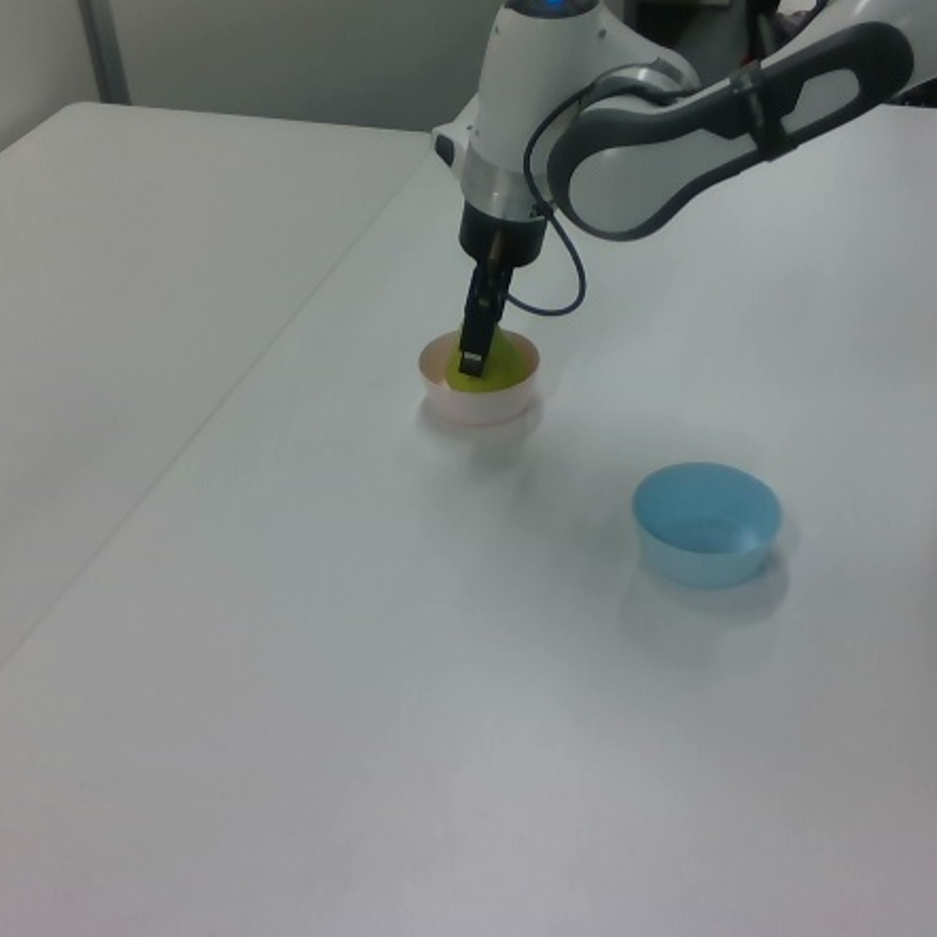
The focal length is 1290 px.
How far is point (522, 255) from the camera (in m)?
1.10
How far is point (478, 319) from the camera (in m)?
1.11
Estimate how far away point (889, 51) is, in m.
0.85
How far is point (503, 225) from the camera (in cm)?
110.1
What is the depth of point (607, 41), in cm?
97.2
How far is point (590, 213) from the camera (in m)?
0.94
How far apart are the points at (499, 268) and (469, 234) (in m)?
0.04
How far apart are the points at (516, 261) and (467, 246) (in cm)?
4.4
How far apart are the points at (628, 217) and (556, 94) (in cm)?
12.5
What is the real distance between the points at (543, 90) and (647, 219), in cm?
13.6
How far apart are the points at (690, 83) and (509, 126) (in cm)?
14.1
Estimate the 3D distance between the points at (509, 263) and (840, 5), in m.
0.35
